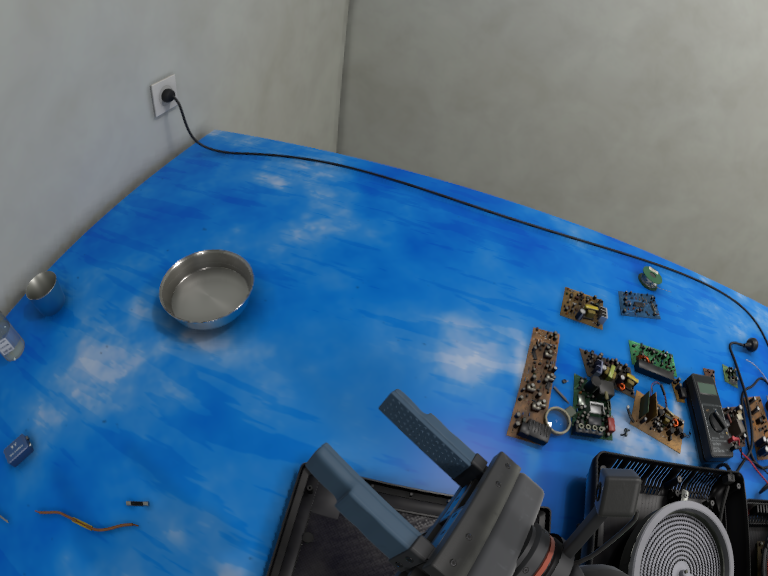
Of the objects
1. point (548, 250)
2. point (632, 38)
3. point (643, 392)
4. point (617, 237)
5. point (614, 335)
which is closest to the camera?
point (643, 392)

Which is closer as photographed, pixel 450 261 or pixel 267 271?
pixel 267 271

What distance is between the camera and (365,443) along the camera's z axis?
465mm

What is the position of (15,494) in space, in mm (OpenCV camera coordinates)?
(-490, 275, 310)

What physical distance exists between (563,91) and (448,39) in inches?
22.85

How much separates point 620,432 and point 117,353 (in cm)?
76.8

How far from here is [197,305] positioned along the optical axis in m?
0.558

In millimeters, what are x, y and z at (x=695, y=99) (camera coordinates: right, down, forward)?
(1460, -883, 1300)

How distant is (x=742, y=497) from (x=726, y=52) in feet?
6.075

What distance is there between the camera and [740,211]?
1.538 meters

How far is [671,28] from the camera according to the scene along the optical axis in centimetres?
113.8

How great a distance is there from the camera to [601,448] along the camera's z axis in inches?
19.09

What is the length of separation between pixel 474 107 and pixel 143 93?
1495mm

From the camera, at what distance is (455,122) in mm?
1829

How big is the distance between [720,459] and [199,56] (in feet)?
4.641

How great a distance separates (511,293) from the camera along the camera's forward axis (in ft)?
2.223

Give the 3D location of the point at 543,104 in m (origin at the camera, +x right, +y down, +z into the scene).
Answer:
(0.750, -0.863, 1.621)

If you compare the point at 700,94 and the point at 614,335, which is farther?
the point at 700,94

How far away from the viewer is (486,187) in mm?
2030

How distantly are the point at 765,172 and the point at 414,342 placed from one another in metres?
2.224

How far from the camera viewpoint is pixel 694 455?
477 millimetres

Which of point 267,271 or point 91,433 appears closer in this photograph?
point 91,433

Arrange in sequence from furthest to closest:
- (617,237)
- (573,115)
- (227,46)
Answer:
(617,237)
(573,115)
(227,46)
